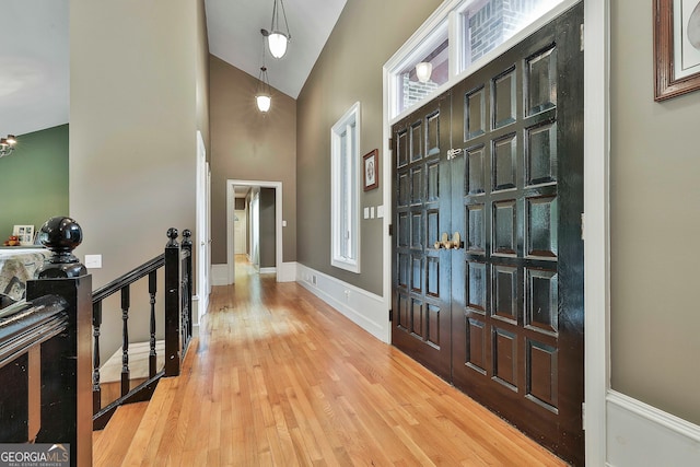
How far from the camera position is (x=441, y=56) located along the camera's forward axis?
2490 millimetres

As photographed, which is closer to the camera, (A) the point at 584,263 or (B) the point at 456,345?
(A) the point at 584,263

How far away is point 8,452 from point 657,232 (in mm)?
1928

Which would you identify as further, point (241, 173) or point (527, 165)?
point (241, 173)

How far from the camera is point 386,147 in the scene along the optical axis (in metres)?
3.04

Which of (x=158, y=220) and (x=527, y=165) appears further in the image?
(x=158, y=220)

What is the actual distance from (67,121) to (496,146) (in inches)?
334

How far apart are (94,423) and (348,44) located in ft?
14.3

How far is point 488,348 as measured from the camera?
6.17 ft

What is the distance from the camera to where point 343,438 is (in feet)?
5.38

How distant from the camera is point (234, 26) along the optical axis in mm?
5430

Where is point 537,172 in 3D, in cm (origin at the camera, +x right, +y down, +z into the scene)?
(90, -29, 159)

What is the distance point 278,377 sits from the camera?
232 cm

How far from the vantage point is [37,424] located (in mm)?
765

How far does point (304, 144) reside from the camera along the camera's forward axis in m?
6.36

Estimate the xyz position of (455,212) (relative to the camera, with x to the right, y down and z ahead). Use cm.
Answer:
(68, -13, 214)

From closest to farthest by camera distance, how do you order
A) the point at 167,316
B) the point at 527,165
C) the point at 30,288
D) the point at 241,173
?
the point at 30,288, the point at 527,165, the point at 167,316, the point at 241,173

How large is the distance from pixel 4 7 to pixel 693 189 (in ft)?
19.4

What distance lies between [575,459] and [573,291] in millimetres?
718

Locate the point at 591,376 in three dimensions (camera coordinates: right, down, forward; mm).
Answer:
(973, 578, 1349)

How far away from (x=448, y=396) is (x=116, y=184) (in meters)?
3.33

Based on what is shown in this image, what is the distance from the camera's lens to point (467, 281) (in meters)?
2.05

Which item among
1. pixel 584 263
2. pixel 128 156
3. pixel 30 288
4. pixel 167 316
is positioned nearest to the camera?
pixel 30 288
